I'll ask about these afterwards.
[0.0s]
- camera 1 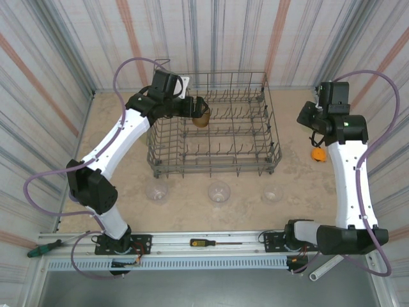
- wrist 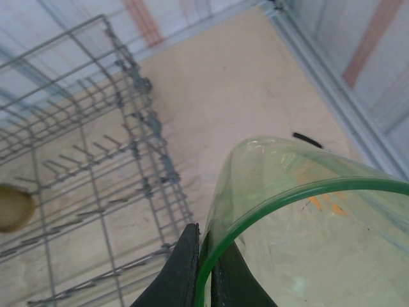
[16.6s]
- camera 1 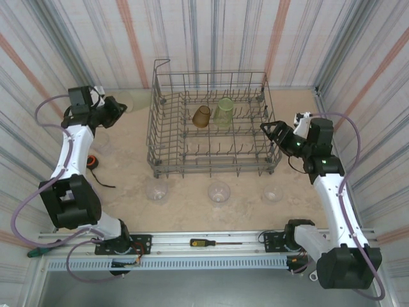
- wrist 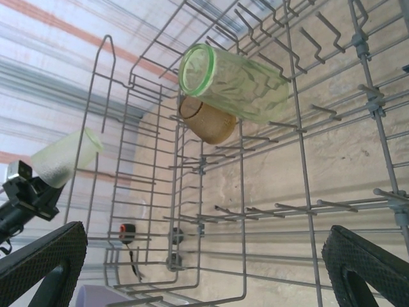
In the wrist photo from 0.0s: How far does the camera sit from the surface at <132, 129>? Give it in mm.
496 mm
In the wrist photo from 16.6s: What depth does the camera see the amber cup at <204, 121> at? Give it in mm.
391 mm
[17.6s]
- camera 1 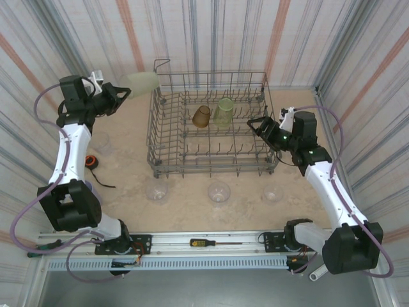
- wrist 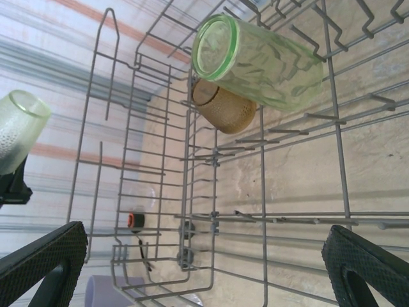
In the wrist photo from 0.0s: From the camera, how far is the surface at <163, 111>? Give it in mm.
495 mm
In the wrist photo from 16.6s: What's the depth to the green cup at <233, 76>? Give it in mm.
291 mm
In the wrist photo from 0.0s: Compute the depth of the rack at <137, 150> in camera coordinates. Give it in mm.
437 mm
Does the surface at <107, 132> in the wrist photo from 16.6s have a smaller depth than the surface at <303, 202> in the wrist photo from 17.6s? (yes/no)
no
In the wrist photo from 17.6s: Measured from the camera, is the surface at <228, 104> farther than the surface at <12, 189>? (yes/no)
no
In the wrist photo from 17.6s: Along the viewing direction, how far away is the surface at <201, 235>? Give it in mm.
488 mm
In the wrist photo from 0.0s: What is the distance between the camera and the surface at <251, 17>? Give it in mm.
522 mm
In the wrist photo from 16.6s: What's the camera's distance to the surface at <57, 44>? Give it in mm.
673 mm
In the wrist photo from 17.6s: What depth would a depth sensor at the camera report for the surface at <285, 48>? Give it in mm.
252 mm
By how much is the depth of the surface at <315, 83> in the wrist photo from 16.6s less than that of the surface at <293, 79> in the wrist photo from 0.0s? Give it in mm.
112 mm
